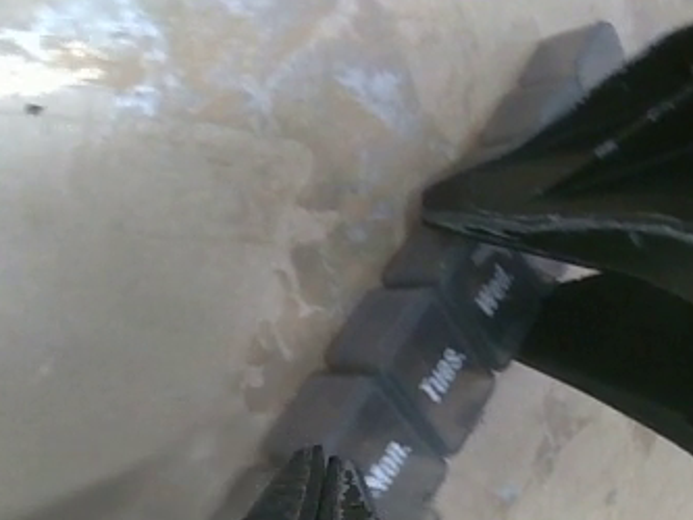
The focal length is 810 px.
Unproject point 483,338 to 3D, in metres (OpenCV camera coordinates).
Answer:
(0.036, 0.020, 0.209)

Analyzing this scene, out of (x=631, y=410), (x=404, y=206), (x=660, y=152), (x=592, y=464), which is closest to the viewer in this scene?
(x=660, y=152)

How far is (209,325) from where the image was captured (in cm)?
18.2

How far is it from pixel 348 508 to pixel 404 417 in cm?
8.0

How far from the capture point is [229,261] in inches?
7.32

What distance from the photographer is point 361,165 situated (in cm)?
21.4

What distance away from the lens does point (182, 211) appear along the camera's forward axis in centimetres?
17.8

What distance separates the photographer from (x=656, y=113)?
17.7cm

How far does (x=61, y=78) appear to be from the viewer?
161 millimetres

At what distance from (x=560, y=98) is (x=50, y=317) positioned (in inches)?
5.96

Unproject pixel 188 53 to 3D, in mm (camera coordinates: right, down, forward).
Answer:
(-34, -44, 181)

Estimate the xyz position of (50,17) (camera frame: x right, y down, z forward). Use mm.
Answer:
(-56, -46, 161)

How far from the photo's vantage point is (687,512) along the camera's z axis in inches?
13.48

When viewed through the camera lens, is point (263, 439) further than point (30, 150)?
Yes

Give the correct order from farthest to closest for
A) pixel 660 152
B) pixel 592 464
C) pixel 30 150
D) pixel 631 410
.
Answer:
pixel 592 464, pixel 631 410, pixel 660 152, pixel 30 150

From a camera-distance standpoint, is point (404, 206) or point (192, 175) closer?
point (192, 175)

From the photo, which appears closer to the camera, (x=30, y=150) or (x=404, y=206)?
(x=30, y=150)

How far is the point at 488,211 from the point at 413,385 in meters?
0.045

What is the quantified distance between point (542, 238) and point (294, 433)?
7.2 centimetres

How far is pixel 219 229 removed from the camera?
0.185 metres

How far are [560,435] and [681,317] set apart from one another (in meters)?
0.086

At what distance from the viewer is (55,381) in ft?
0.517

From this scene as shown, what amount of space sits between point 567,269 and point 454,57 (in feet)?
0.228
